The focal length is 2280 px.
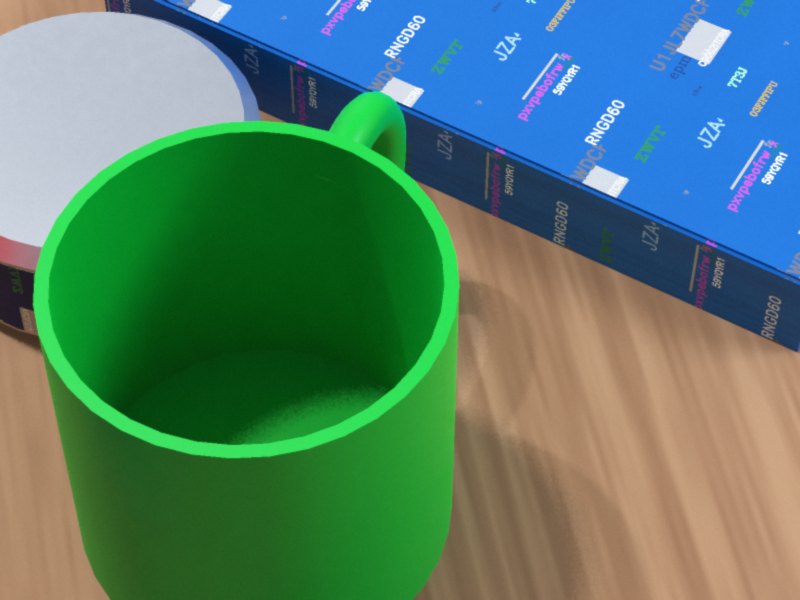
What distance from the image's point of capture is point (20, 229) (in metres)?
0.536

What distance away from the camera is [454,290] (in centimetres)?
46.3

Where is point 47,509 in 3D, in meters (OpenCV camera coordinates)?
(-0.082, 0.049, 0.530)

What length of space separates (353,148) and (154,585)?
0.103 meters

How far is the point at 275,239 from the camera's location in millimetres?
519

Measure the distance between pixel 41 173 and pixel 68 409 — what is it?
10.4 cm

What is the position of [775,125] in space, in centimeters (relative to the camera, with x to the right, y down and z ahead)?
(9.3, -4.3, 56.7)

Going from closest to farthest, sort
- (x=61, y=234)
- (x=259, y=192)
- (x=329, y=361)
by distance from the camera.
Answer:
(x=61, y=234), (x=259, y=192), (x=329, y=361)

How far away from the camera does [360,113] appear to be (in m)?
0.506

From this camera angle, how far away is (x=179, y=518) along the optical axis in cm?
46.1

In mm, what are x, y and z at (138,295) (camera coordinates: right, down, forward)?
(-59, -1, 517)

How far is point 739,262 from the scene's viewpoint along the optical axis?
0.544 meters

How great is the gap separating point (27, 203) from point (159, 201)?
0.181 feet

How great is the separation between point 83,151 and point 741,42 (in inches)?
6.69

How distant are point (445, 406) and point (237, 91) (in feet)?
0.406

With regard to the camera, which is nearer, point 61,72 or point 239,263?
point 239,263

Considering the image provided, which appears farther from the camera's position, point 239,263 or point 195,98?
point 195,98

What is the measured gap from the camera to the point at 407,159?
58.6 centimetres

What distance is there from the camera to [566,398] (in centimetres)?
54.9

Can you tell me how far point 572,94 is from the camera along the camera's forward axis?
57.4 centimetres

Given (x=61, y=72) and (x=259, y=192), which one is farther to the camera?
(x=61, y=72)

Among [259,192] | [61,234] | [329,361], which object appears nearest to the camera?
[61,234]
